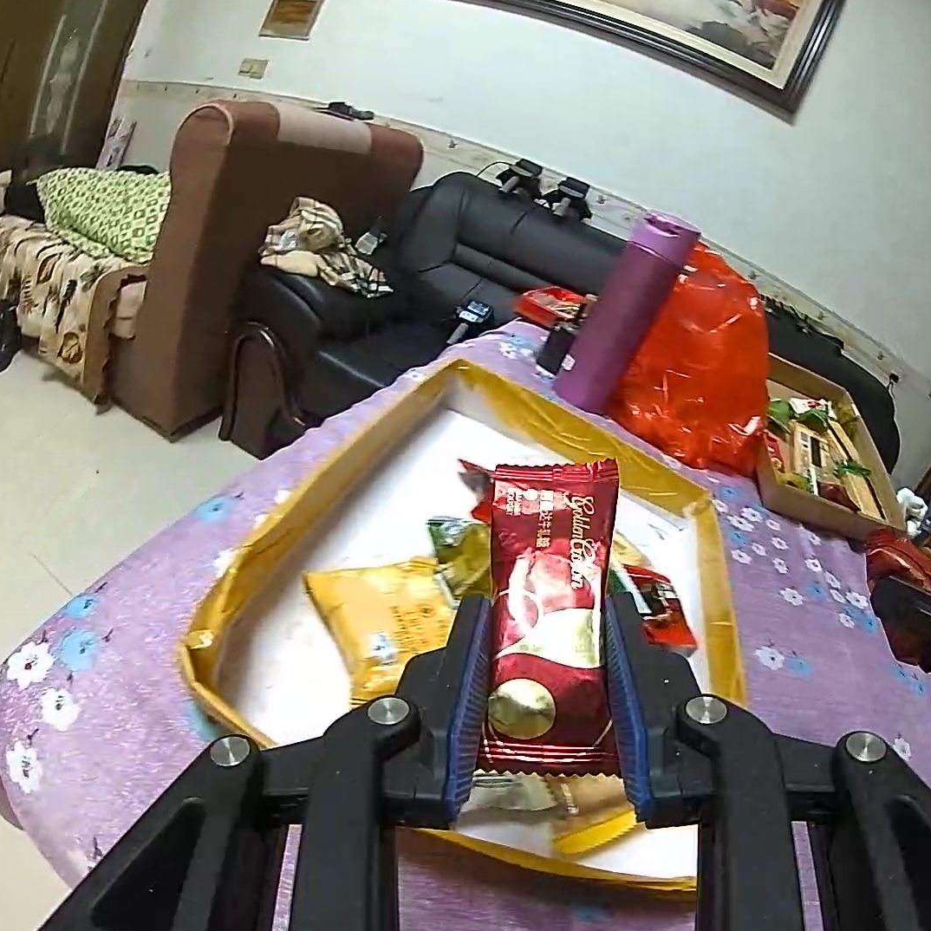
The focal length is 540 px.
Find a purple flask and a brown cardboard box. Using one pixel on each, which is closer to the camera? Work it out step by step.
Purple flask: at (650, 263), depth ≈ 49.1 cm
Brown cardboard box: at (790, 380), depth ≈ 74.3 cm
Depths: 49.1 < 74.3
Closer to the camera: purple flask
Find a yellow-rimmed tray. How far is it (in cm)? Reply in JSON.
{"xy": [260, 658], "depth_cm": 18.5}
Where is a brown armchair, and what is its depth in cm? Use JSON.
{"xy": [241, 157], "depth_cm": 91.7}
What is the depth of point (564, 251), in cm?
158.4
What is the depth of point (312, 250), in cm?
121.9
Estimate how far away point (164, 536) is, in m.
0.212
